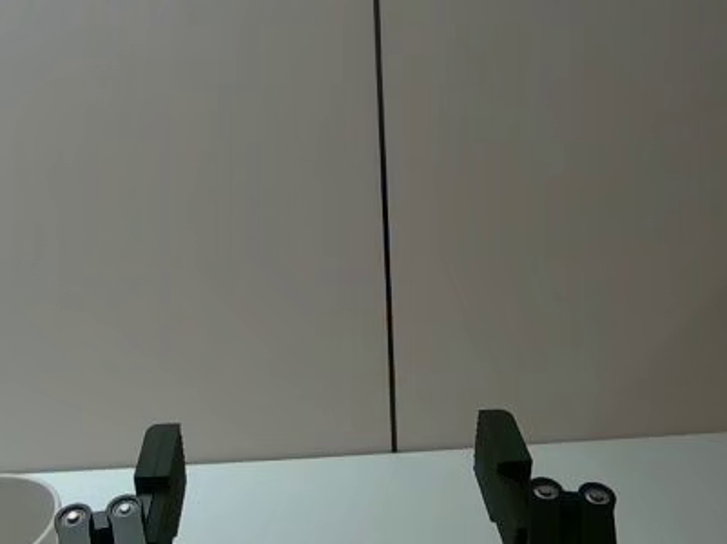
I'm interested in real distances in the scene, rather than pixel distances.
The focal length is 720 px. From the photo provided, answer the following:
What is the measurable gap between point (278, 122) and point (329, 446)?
0.26m

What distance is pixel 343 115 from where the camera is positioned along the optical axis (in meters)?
0.49

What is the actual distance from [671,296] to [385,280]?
212 millimetres

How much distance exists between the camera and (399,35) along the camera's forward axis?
1.559 ft

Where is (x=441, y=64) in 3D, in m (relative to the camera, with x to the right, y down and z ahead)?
(0.053, -0.141, 0.483)

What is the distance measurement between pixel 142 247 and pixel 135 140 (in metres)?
0.08

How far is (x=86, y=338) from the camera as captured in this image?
20.99 inches

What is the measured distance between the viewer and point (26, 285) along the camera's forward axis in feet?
1.70

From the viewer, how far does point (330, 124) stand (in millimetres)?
492

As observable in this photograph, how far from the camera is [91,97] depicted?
1.563 feet

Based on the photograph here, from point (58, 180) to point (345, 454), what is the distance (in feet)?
0.99

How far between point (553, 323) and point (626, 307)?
0.05 metres

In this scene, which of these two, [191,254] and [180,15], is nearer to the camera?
[180,15]

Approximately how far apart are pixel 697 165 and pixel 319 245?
0.27 meters

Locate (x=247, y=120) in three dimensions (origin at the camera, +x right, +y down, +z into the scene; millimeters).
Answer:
(-81, -106, 488)

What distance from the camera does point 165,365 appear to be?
1.784ft

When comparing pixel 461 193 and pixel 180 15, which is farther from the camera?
pixel 461 193

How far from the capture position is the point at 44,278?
0.52 m

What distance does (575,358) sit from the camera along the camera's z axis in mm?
559

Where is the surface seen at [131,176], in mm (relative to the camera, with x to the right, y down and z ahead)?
(-166, -68, 496)
